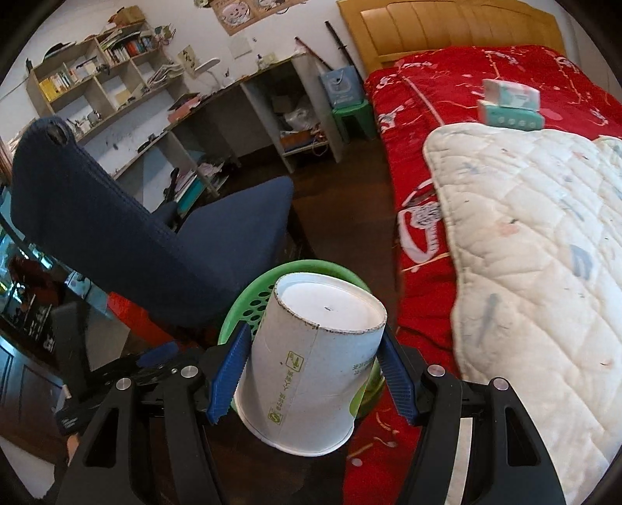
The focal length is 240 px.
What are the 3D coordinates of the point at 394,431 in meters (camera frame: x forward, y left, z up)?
(0.196, -0.089, -0.177)

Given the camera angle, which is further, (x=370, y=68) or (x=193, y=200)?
(x=193, y=200)

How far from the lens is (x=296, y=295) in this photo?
10.1 cm

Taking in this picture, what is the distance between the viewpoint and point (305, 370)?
0.282 feet

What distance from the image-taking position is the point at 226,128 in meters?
1.809

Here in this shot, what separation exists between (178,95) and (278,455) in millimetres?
2565

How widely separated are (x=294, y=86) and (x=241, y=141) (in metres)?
0.854

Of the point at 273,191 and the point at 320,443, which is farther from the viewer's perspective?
the point at 273,191

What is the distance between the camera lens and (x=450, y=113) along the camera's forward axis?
41.0cm

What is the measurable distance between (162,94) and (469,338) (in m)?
2.470

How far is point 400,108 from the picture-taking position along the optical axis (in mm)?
667

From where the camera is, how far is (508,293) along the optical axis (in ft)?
0.505

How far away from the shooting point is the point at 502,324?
0.145 metres

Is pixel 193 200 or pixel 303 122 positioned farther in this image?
pixel 193 200

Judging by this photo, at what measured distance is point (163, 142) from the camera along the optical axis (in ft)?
4.781

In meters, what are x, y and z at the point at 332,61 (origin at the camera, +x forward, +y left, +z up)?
(1.239, -0.155, 1.438)

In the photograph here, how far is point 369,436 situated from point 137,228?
0.376 meters
